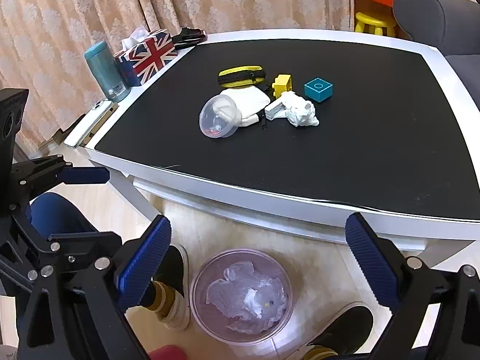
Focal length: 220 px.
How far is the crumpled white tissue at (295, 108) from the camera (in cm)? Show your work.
Physical size ≈ 3.9 cm
Edge pixels: (292, 124), (299, 96)
Apparent size = sqrt((299 - 292)^2 + (124 - 96)^2) = 29 px
Distance = focal length * physical size / apparent size = 220 * 3.9 / 29 = 29.6 cm
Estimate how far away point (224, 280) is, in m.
0.48
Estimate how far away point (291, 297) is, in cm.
35.6
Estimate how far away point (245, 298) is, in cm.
48.2
